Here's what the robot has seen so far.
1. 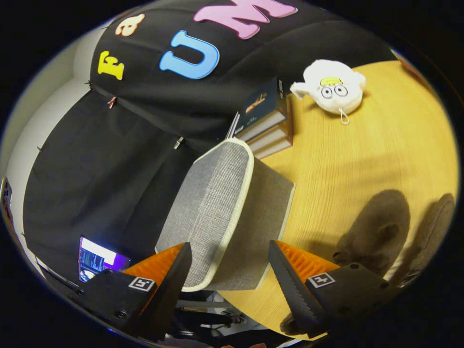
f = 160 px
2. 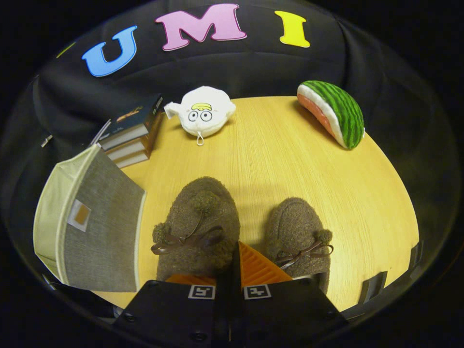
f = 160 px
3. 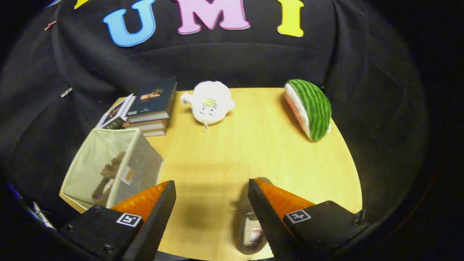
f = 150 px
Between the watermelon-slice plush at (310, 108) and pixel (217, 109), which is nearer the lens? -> The watermelon-slice plush at (310, 108)
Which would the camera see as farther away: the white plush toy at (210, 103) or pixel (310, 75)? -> Pixel (310, 75)
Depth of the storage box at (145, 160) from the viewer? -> 32.5 centimeters
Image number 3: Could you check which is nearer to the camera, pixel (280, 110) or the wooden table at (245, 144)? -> The wooden table at (245, 144)
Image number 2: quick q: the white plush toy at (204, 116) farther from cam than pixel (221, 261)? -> Yes
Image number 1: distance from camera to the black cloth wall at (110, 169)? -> 90.8 centimeters
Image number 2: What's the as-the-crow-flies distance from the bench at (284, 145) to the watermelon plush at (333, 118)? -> 14.8 centimeters
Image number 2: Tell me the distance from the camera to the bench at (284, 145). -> 36.6 centimeters
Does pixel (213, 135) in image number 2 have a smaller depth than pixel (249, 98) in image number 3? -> Yes
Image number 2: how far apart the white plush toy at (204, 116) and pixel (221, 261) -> 36.8 centimeters
